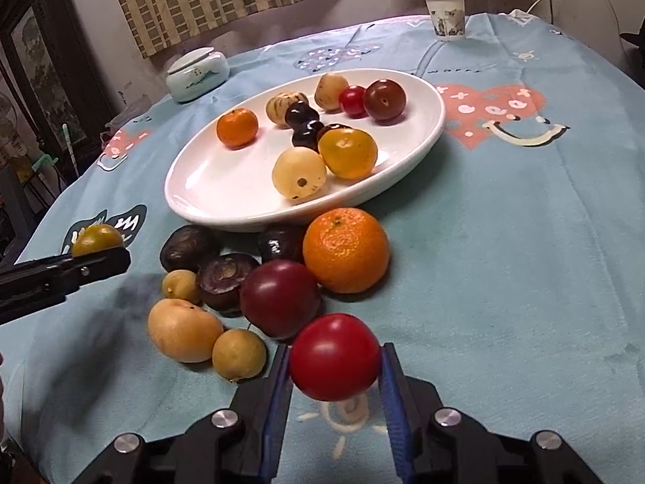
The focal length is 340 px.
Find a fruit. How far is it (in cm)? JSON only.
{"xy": [97, 237], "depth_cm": 18.9}
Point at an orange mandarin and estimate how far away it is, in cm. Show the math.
Pixel: (346, 250)
Endpoints: (320, 215), (374, 285)
Apparent size = sqrt((374 - 320)**2 + (285 - 215)**2) = 88 px
Real size ~ 4.7 cm
Depth = focal length * real size / apparent size = 340 * 4.7 / 88 = 18.2 cm
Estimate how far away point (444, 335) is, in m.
0.16
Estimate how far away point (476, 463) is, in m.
0.06
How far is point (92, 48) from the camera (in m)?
1.12
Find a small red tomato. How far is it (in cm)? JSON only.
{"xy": [335, 356], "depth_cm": 10.7}
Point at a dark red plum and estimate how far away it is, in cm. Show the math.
Pixel: (278, 298)
Endpoints: (253, 324), (308, 270)
Apparent size = sqrt((308 - 253)**2 + (324 - 270)**2) = 77 px
Real size ~ 3.9 cm
Depth = focal length * real size / apparent size = 340 * 3.9 / 77 = 17.2 cm
